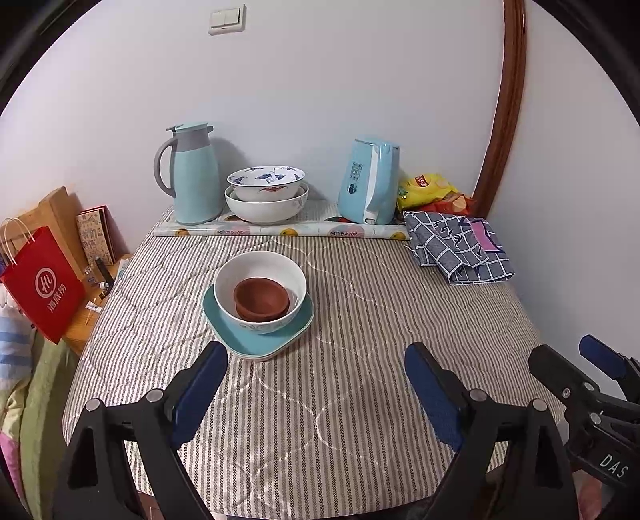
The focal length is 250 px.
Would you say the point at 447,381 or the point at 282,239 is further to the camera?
the point at 282,239

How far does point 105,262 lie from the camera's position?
0.645 meters

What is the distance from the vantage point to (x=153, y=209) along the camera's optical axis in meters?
0.636

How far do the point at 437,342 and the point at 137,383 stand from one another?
46.6cm

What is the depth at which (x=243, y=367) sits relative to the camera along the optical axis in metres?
0.304

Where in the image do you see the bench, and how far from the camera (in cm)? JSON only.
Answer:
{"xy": [360, 360], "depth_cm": 32.9}

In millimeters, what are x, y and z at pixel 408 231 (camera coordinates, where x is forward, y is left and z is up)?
(528, -211, 108)

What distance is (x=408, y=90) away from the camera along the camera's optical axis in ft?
1.568

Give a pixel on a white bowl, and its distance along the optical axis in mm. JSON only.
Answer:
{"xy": [259, 265], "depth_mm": 353}

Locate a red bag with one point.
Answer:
(43, 280)

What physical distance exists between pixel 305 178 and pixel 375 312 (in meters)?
0.431

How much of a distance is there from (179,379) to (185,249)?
18.41 inches

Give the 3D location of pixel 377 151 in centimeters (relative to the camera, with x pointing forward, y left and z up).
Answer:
(44.9, -12.5, 26.1)

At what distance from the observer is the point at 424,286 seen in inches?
17.76

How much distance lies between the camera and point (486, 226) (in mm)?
533

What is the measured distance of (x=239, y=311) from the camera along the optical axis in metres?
0.290

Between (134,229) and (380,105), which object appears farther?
(134,229)

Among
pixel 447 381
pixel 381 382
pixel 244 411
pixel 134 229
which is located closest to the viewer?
pixel 447 381

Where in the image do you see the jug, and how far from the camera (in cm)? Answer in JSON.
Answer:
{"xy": [192, 176], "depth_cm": 46.7}

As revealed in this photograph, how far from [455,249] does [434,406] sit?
498 millimetres

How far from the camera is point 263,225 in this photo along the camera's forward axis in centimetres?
51.9
